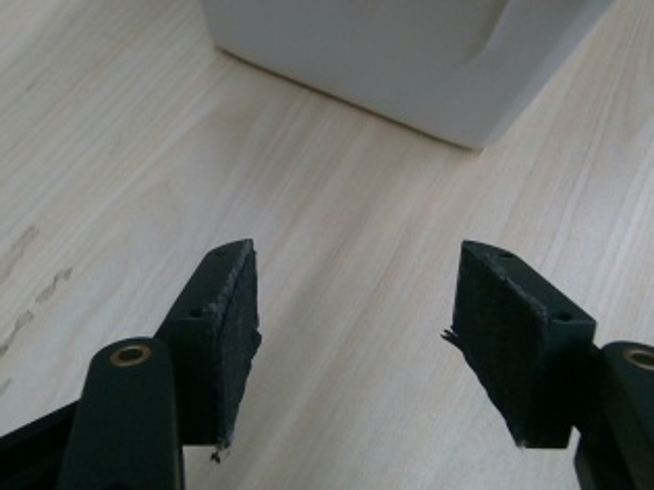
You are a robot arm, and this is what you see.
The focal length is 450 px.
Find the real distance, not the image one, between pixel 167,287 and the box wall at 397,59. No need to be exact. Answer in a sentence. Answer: It's about 0.14 metres.
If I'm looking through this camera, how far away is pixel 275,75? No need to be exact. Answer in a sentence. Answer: I'd say 0.23 metres.
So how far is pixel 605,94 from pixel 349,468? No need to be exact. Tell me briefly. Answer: Roughly 0.23 metres in a straight line.
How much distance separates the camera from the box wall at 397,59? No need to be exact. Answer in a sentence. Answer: Its depth is about 0.18 metres.
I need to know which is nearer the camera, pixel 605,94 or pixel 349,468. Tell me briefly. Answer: Looks like pixel 349,468.
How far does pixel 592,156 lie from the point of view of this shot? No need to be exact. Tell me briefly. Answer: Around 0.23 metres.
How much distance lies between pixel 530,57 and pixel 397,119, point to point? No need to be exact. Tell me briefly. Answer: Straight line: 0.07 metres.
